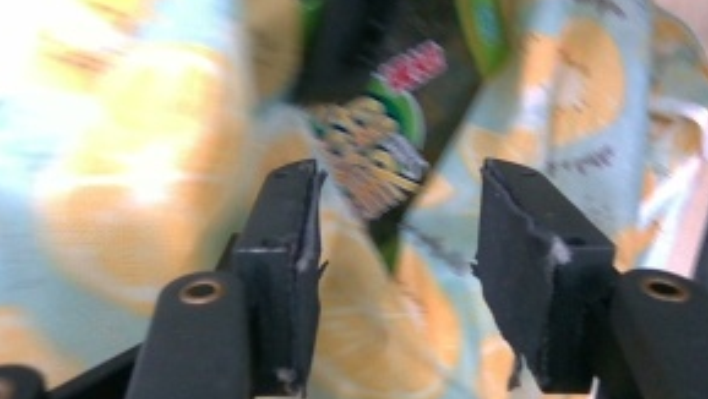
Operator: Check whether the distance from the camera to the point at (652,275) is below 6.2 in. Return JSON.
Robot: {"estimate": true}
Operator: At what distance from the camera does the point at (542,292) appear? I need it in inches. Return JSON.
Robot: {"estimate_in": 3.1}
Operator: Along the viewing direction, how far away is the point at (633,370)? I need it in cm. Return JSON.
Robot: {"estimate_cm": 6.2}
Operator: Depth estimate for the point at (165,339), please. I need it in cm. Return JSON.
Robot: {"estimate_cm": 6.3}
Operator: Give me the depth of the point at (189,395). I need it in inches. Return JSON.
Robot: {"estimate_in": 2.2}
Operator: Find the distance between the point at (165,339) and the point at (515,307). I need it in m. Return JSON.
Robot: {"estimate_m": 0.054}
